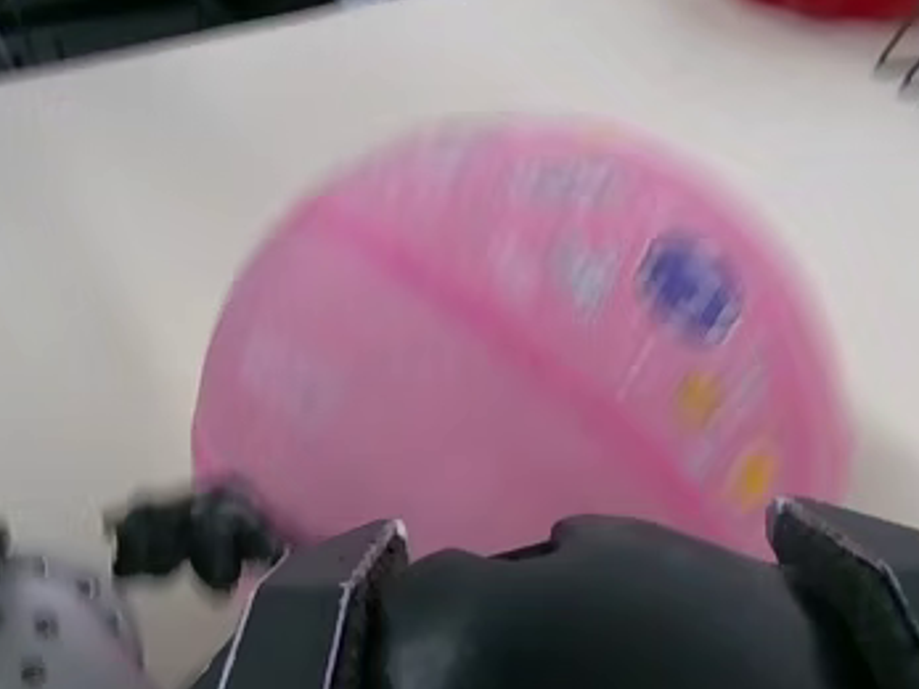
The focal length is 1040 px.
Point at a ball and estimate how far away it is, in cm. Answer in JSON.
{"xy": [515, 327], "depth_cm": 22.4}
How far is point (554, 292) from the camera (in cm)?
22.8
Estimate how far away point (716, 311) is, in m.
0.233
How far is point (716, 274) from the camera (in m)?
0.237
